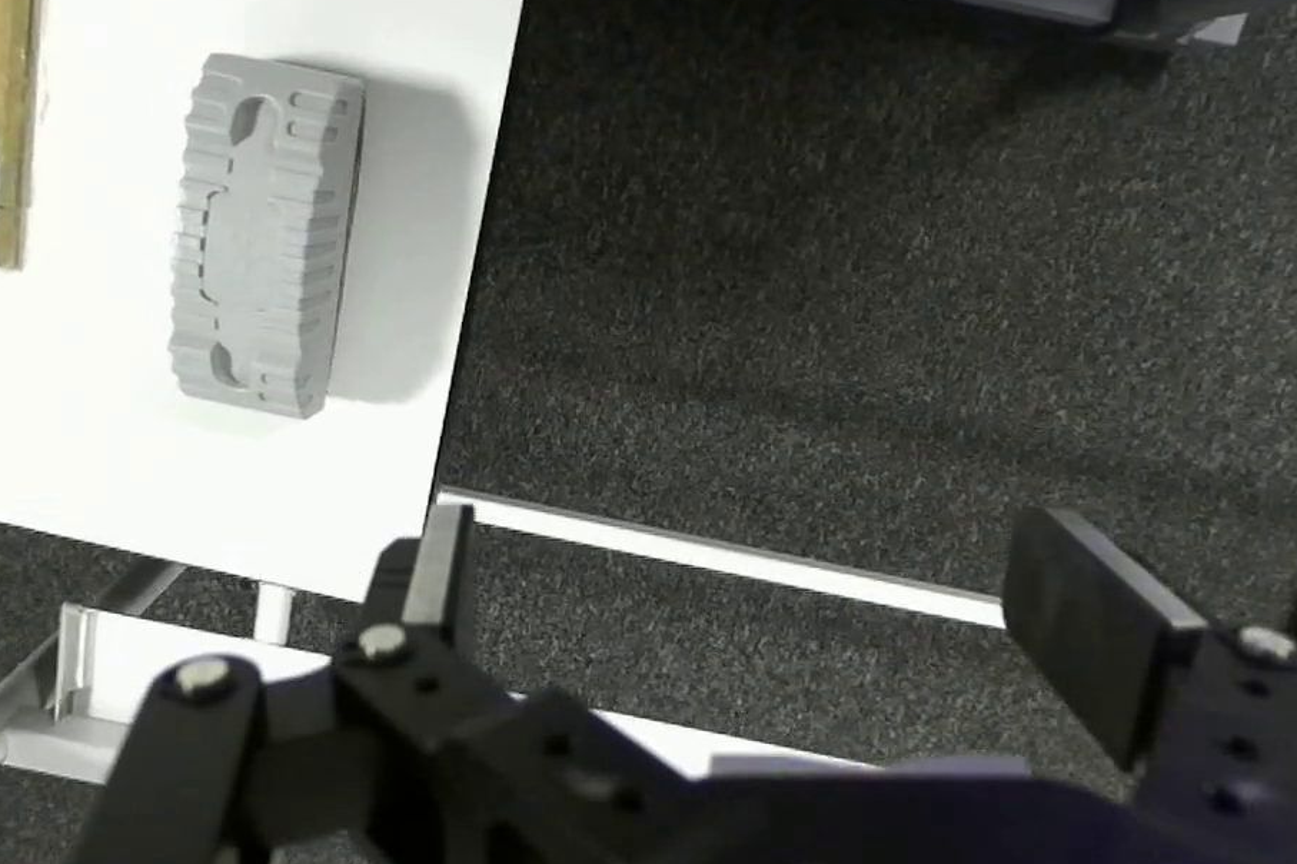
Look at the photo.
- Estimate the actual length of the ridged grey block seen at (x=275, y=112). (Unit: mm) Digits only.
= 132
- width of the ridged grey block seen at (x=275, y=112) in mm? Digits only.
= 61
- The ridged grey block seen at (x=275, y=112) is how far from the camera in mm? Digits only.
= 357
